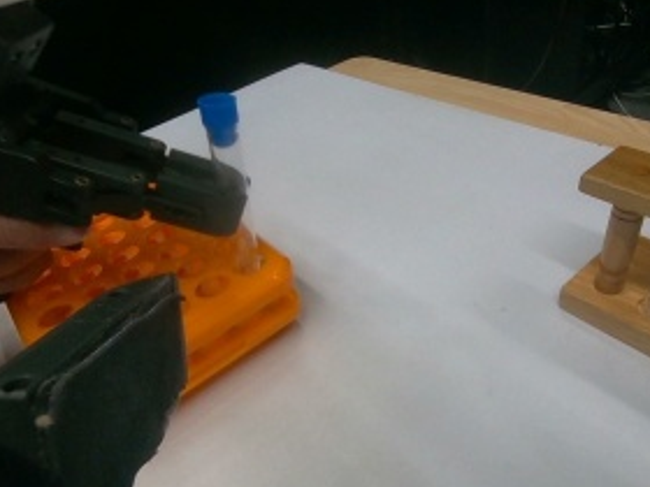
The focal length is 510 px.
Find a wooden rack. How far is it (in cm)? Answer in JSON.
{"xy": [639, 179], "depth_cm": 21.5}
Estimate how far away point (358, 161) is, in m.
0.43
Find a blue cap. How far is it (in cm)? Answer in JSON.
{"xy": [217, 103], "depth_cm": 21.6}
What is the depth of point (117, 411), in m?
0.07
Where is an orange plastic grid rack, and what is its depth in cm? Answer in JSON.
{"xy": [240, 304], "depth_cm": 24.8}
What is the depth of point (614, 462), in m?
0.21
